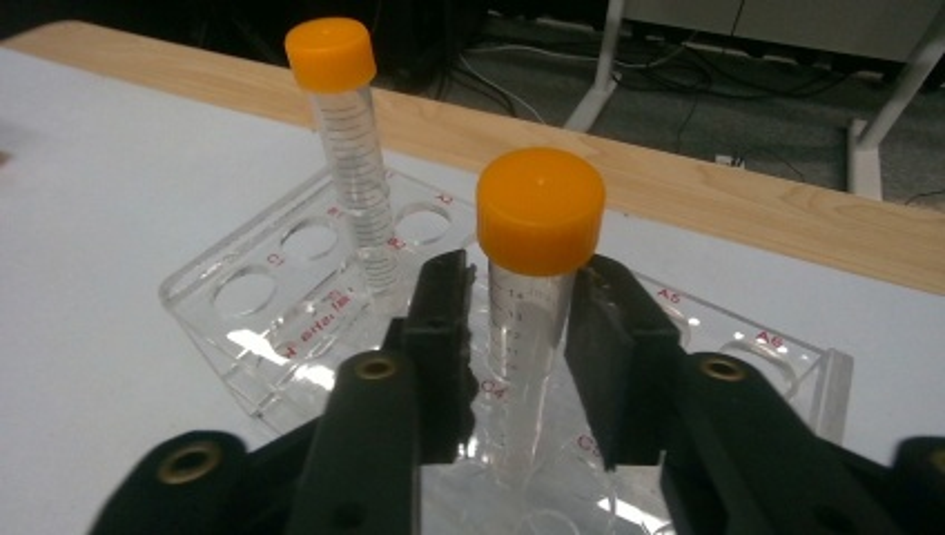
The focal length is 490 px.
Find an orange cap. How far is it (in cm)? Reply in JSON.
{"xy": [540, 190], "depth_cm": 6.4}
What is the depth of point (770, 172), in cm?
130.4
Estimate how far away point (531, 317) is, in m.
0.08
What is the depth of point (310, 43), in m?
0.12
